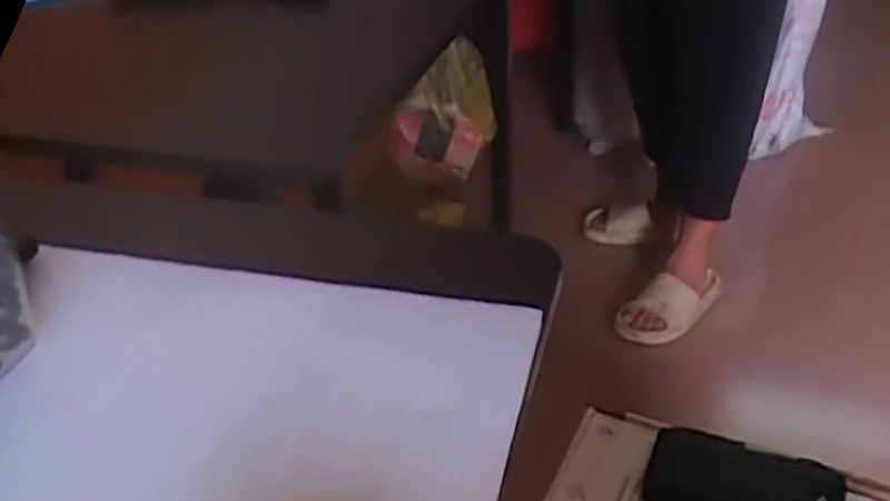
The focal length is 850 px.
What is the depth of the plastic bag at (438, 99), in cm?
126.8
